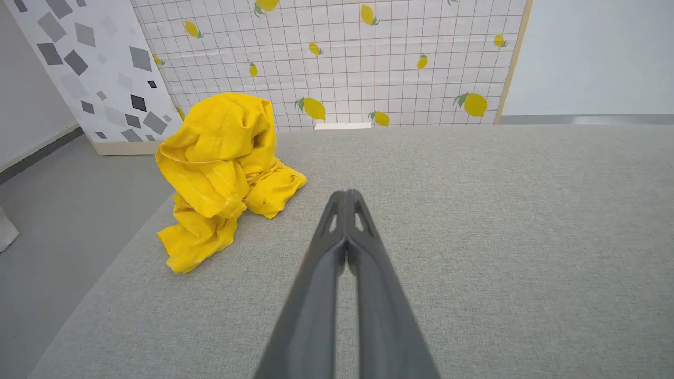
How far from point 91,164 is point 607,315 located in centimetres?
172.9

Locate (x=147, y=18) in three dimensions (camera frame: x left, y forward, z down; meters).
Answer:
(0.635, 0.818, -0.540)

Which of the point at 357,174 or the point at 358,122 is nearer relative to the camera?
the point at 357,174

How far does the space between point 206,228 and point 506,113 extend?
1205mm

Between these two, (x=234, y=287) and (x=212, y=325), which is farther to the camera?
(x=234, y=287)

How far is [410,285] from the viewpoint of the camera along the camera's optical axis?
0.223 meters

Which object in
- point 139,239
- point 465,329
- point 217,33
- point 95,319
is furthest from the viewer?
point 217,33

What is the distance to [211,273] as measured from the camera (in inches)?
10.02

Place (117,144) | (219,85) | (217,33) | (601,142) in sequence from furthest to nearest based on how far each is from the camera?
(117,144), (219,85), (217,33), (601,142)

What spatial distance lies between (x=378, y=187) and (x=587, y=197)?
236 millimetres

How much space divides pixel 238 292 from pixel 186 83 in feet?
3.219

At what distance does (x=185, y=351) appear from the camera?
0.667 feet

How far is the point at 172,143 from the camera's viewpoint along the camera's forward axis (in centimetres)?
26.7

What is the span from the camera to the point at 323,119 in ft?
3.260

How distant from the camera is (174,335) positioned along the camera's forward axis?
0.701 ft

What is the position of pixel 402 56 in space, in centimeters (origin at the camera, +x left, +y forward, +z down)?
(-21.0, 83.0, -40.6)

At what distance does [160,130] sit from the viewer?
3.585ft

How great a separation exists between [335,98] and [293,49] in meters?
0.216

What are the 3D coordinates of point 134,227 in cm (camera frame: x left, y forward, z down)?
(68.6, 83.6, 15.9)

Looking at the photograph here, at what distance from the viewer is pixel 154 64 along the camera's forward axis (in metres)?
0.909

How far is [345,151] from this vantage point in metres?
0.403

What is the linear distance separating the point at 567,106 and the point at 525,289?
1189 mm

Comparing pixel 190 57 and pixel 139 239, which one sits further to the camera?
pixel 190 57
